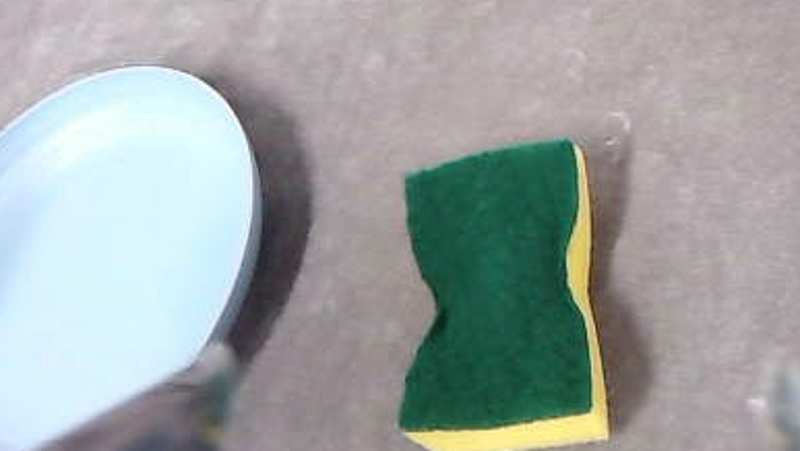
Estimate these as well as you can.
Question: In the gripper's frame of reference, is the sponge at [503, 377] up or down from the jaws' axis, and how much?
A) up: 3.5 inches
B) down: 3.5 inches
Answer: B) down: 3.5 inches

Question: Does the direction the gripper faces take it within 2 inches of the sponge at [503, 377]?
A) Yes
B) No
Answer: B) No

